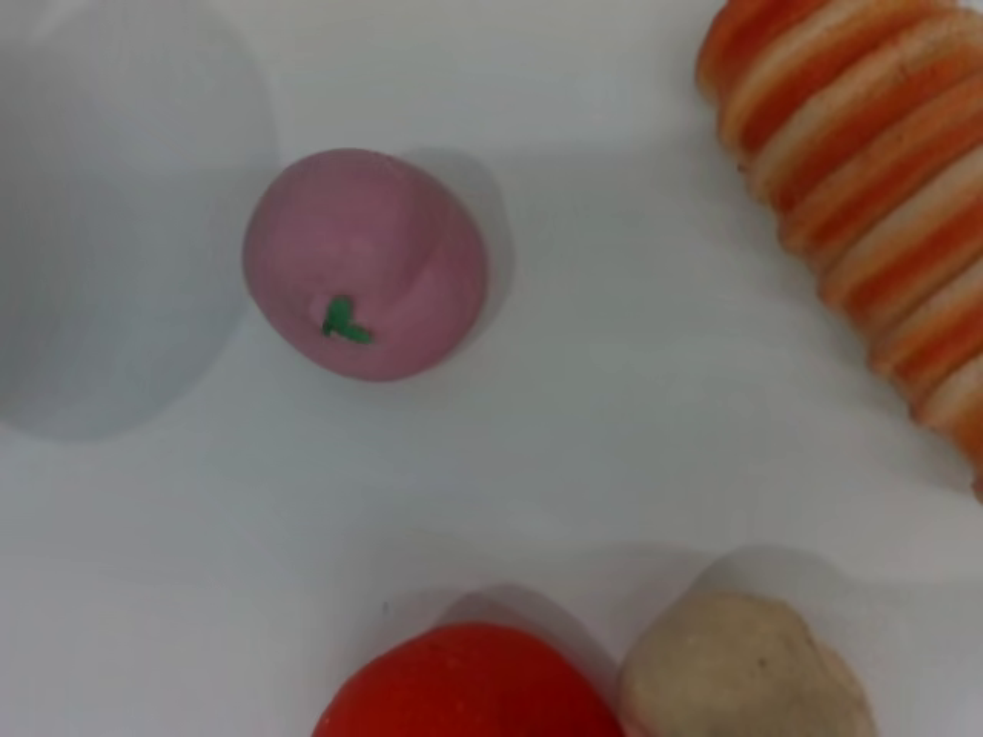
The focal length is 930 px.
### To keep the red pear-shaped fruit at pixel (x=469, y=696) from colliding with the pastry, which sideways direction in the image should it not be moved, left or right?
Right.

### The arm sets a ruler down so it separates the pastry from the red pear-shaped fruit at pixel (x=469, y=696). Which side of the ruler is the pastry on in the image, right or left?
Right.

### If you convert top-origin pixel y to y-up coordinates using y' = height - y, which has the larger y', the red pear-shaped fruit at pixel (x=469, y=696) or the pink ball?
The pink ball.

